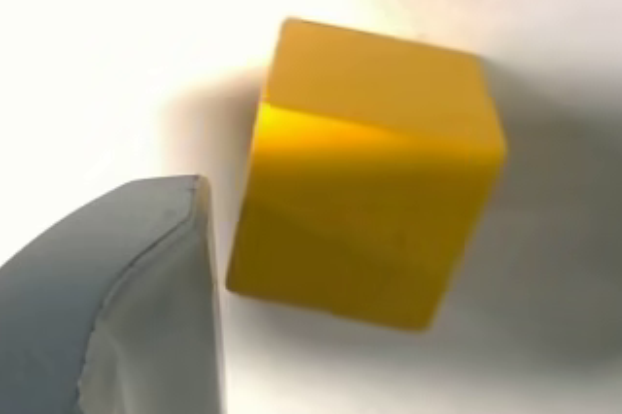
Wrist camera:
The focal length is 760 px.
> What depth does the camera see the yellow cube near (378, 144) at? Use m. Digits only.
0.122
> Would the yellow cube near (378, 144) go between two walls 0.06 m apart? Return a boolean.
true
